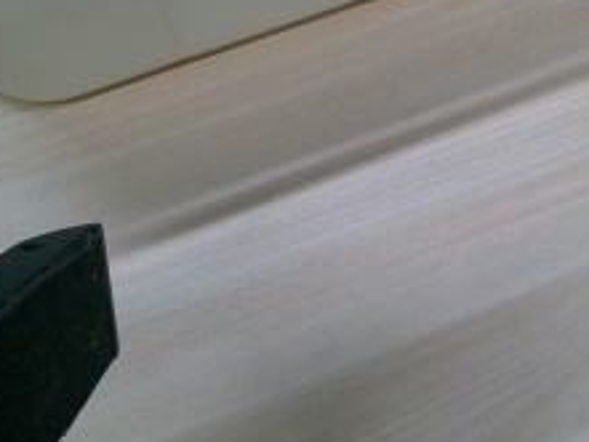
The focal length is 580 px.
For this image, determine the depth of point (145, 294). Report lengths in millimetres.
It's roughly 154 millimetres from the lens.
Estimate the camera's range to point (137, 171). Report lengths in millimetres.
Approximately 167 millimetres.
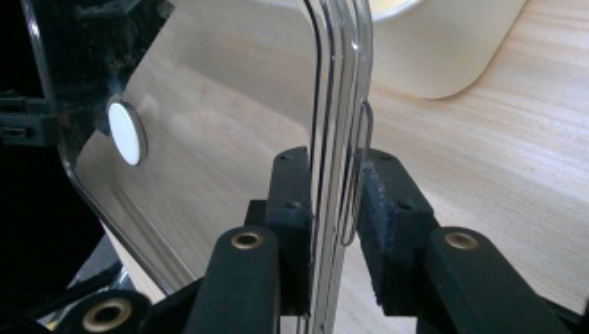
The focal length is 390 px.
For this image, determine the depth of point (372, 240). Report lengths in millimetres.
It's roughly 89 millimetres from the lens.
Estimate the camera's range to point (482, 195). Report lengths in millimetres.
Approximately 169 millimetres.
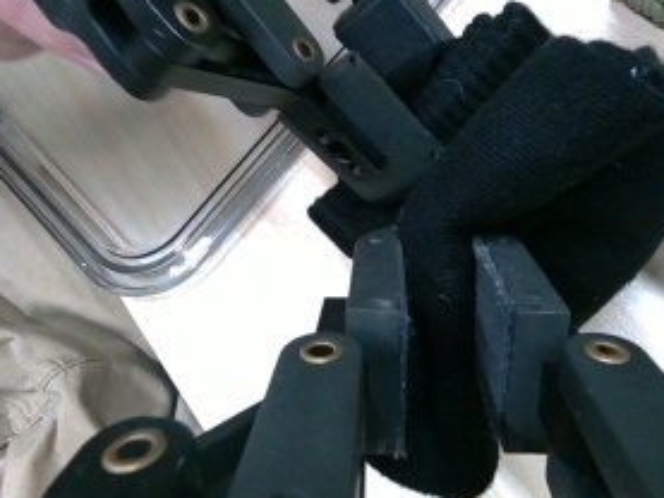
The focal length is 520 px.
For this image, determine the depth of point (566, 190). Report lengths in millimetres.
It's roughly 87 millimetres from the lens.
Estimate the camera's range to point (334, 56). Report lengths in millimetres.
Approximately 175 millimetres.
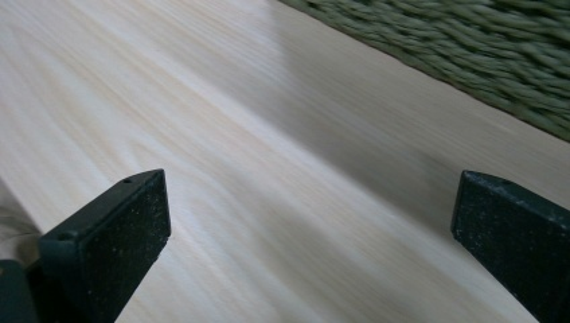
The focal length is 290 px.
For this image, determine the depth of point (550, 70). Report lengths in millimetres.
It's roughly 95 millimetres from the lens.
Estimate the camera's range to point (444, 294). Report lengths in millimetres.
Approximately 110 millimetres.
